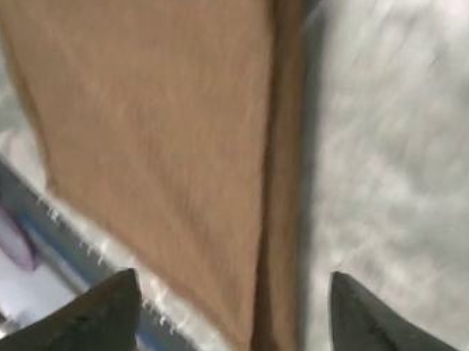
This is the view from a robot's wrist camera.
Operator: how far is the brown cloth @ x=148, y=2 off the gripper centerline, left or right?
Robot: Left 4 centimeters
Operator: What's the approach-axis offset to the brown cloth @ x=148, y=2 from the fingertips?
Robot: Around 13 centimeters
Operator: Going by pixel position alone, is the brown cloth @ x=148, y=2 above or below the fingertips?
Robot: Above
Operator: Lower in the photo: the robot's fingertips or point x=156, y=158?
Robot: The robot's fingertips
